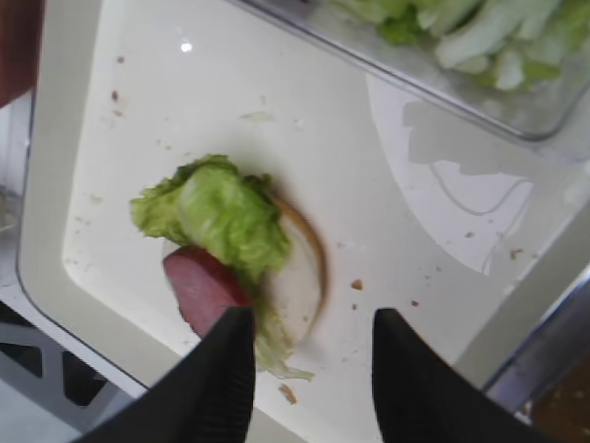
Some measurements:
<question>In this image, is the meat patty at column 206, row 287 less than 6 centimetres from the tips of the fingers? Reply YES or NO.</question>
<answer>NO</answer>
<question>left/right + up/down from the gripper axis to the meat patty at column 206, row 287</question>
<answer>4.8 centimetres to the left and 3.7 centimetres down</answer>
